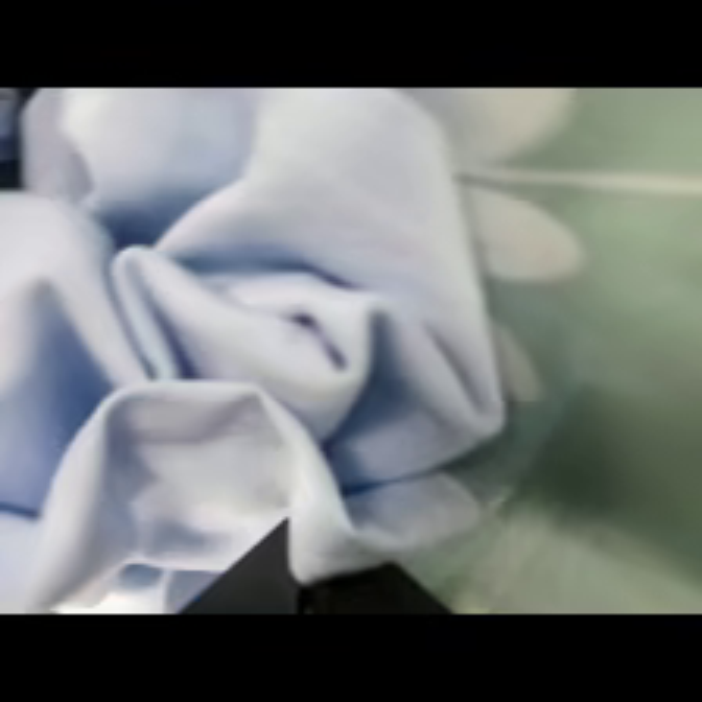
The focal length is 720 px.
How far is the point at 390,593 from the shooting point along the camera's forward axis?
13.7cm
